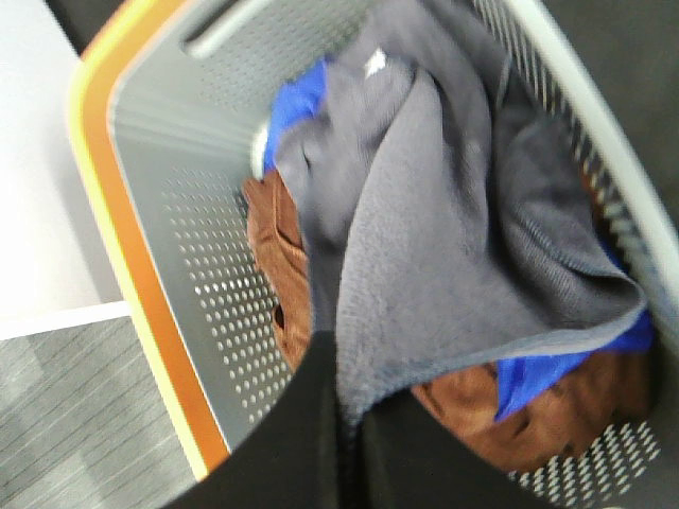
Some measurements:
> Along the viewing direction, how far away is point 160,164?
38.7 cm
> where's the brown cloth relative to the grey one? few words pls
under the grey cloth
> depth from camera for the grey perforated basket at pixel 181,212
38.5 cm
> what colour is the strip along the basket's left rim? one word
orange
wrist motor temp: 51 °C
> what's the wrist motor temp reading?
The wrist motor temp reads 51 °C.
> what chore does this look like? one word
laundry
